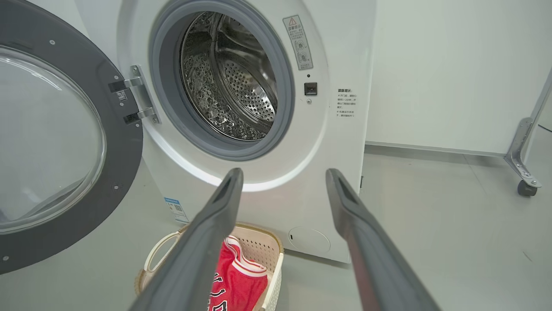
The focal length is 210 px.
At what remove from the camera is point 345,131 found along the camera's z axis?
1.093 feet

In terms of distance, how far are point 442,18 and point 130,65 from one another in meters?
0.877

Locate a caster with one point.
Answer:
(526, 188)

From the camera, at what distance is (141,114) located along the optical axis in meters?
0.461

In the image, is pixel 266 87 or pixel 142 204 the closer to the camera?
pixel 266 87

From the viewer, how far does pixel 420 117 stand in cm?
78.9

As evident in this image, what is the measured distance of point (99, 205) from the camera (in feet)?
1.321

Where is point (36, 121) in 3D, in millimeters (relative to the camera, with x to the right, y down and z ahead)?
(-361, -78, 305)

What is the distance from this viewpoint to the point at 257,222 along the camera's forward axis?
0.525 metres

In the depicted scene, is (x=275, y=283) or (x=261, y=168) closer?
(x=275, y=283)

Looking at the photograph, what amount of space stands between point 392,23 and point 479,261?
73.6 cm

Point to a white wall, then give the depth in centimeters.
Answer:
[431,64], 69.1 centimeters

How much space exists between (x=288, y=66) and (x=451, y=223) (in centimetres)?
64.8

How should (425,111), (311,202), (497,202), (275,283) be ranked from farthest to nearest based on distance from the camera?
(425,111) > (497,202) > (311,202) > (275,283)

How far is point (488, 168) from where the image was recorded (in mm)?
794

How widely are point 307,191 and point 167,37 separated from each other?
1.281 feet

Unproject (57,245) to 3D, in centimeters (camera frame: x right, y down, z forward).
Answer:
(-38.0, 12.7, 35.4)

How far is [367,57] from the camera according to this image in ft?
0.895

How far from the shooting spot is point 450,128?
77.3cm
